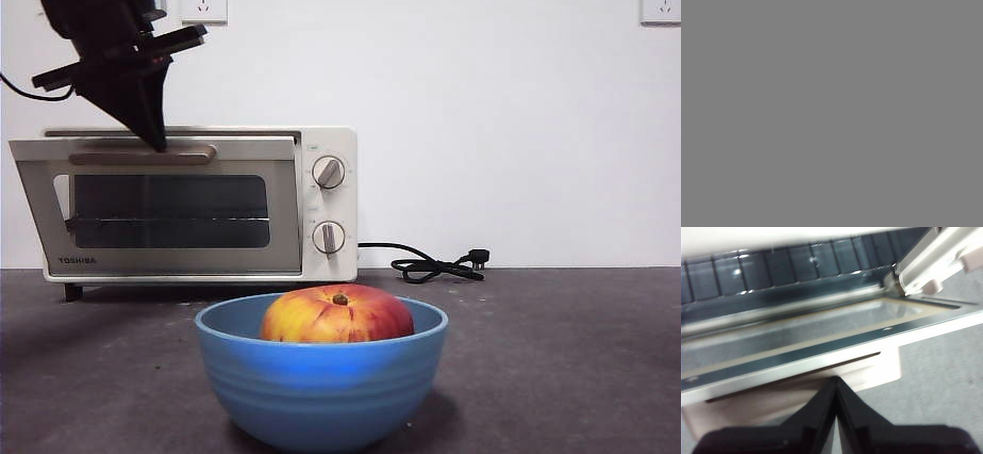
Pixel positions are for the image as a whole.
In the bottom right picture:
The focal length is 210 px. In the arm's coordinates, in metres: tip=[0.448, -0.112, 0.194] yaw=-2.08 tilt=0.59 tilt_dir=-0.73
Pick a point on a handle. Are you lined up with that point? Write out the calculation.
Handle: at (799, 397)
Where the gripper would land: (817, 389)
Error right in the image ≈ -0.021 m
Error up in the image ≈ -0.004 m
Image right, in the arm's axes = (cos(yaw), sin(yaw)) = (cos(-2.08), sin(-2.08)) = (-0.487, -0.873)
Image up, in the arm's axes = (-sin(yaw), cos(yaw)) = (0.873, -0.487)
Move = error right × image right + error up × image up = -0.021 × (-0.487, -0.873) + (-0.004) × (0.873, -0.487) = (0.007, 0.020) m
Target = tip + move = (0.448, -0.112) + (0.007, 0.020) = (0.455, -0.092) m
Distance to move = √(0.007² + 0.020²) = 0.021 m
Lined up (within 0.02 m)? 0.021 ≥ 0.02, so no
